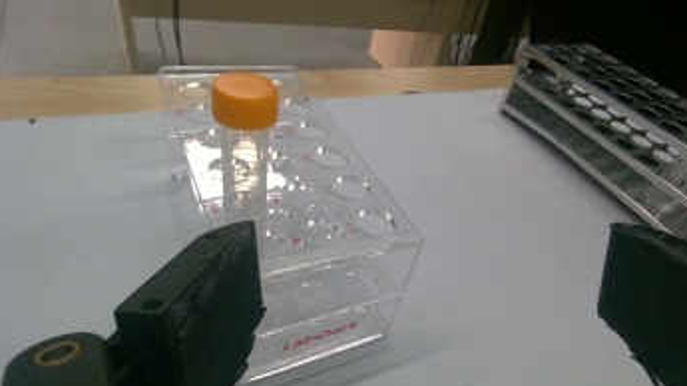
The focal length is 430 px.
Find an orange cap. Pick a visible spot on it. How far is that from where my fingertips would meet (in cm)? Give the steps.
Where the fingertips would meet: at (425, 263), depth ≈ 11.2 cm
Orange cap: at (243, 92), depth ≈ 13.5 cm
Ahead = object depth − fingertip depth = 13.5 − 11.2 = 2.3 cm
Right of the fingertips ≈ -5.5 cm
Down from the fingertips ≈ -5.2 cm
Distance = √(ahead² + right² + down²) = √(2.3² + (-5.5)² + (-5.2)²) = 7.9 cm
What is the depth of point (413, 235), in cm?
17.9
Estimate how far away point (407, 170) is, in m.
0.342
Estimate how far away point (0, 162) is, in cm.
25.5
